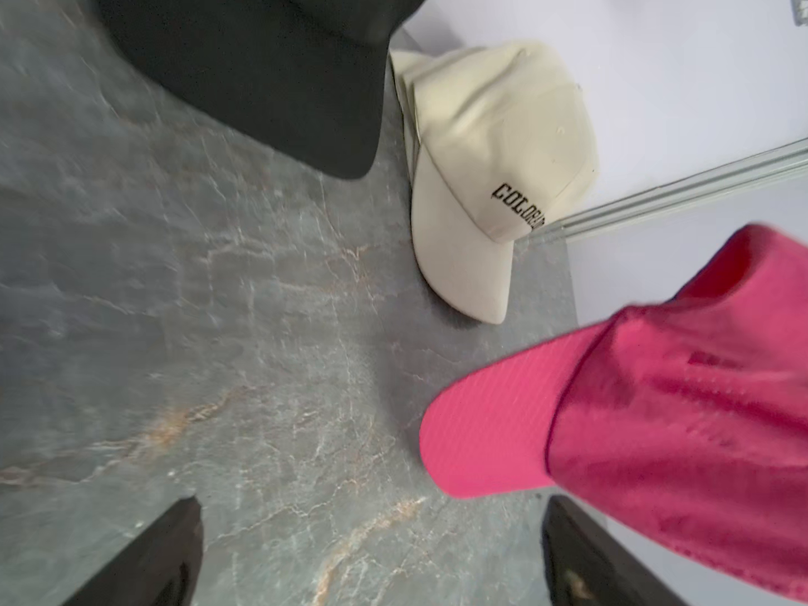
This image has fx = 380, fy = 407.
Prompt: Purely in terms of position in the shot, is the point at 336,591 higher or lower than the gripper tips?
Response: In the shot, the point at 336,591 appears lower than the gripper tips.

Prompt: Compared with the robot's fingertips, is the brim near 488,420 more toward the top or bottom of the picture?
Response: The brim near 488,420 is closer to the top edge than the robot's fingertips.

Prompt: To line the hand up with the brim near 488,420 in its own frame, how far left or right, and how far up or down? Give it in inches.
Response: The gripper should go 2.6 inches to the right and 2.2 inches down.

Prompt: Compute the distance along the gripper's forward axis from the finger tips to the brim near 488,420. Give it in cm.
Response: Looks like 9.2 centimeters.

